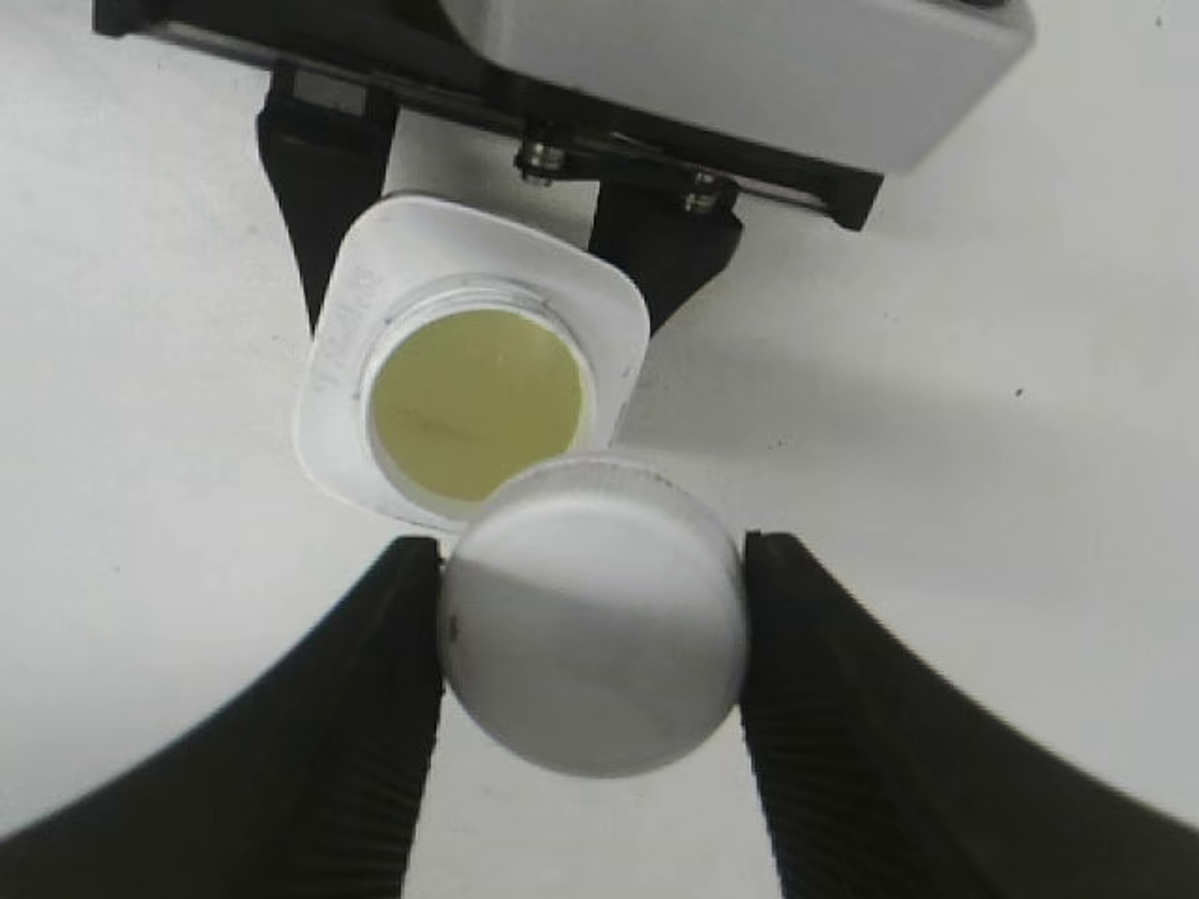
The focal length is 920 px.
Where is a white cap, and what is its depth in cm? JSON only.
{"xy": [594, 615], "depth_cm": 11.0}
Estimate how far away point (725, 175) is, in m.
0.198
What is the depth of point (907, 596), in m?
0.310
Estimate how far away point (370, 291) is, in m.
0.159
